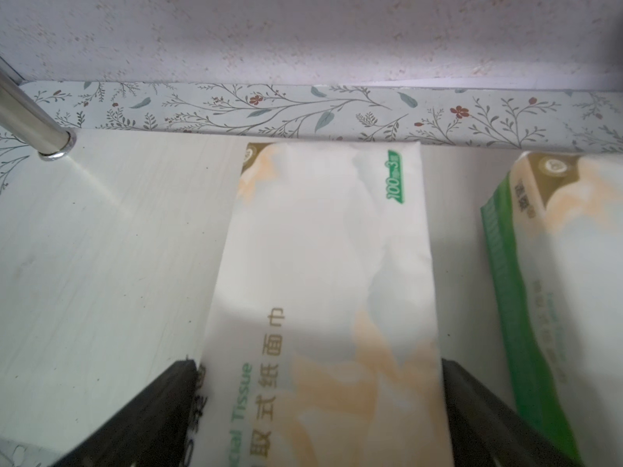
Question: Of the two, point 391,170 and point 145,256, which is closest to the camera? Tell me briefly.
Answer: Going with point 391,170.

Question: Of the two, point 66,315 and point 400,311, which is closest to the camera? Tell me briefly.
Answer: Going with point 400,311.

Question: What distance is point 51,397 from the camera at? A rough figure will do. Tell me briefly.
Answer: Roughly 14 cm from the viewpoint.

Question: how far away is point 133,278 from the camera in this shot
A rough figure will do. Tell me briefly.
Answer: Maybe 17 cm.

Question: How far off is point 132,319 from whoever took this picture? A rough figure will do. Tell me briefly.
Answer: 16 cm, roughly.

